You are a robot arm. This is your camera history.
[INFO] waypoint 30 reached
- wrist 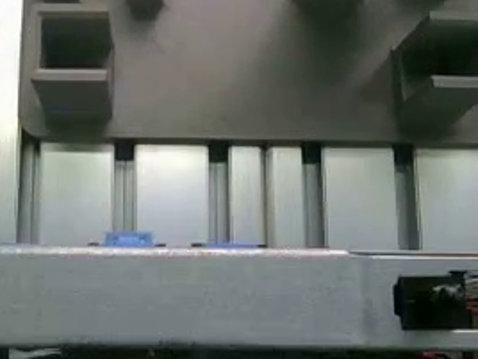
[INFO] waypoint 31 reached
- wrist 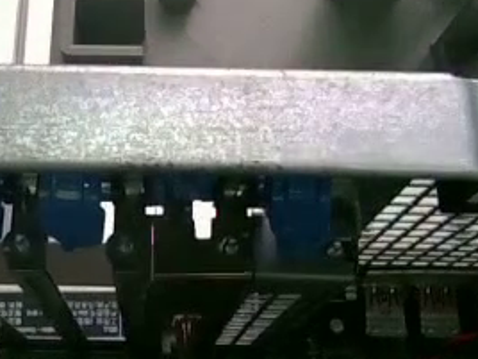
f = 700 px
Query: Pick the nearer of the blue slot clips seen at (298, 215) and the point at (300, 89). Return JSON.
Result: {"estimate": "point at (300, 89)"}
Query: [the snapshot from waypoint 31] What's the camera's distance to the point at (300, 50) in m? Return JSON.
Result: {"estimate_m": 0.305}
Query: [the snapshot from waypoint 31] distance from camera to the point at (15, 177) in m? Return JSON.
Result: {"estimate_m": 0.126}
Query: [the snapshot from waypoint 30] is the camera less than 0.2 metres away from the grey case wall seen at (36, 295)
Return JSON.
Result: {"estimate": true}
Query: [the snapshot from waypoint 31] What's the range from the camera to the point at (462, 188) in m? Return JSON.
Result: {"estimate_m": 0.119}
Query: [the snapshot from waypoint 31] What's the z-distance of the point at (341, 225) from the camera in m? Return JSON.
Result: {"estimate_m": 0.141}
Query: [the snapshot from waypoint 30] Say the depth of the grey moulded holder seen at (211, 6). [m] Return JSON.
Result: {"estimate_m": 0.313}
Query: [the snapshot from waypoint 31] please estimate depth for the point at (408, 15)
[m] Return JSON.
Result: {"estimate_m": 0.317}
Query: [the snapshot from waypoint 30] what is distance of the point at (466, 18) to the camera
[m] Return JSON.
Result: {"estimate_m": 0.282}
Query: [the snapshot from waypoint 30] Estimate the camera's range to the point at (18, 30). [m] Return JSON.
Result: {"estimate_m": 0.305}
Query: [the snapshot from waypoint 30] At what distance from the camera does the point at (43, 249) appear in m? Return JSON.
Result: {"estimate_m": 0.116}
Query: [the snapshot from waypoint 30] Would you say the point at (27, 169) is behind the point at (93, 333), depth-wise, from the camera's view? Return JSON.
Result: {"estimate": true}
